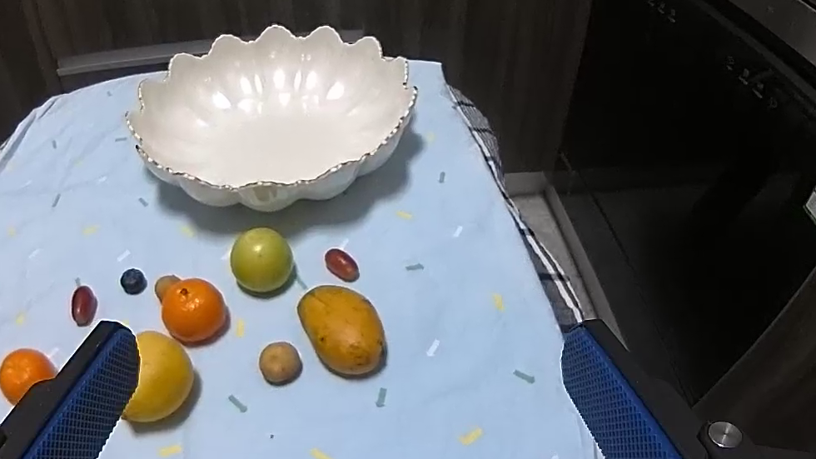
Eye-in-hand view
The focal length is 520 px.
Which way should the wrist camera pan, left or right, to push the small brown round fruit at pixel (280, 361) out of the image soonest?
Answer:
right
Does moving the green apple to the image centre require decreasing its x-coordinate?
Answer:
no
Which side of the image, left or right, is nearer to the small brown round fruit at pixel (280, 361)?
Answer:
left
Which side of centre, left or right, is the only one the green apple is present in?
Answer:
left
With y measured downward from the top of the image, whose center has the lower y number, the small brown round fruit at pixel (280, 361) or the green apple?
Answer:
the green apple
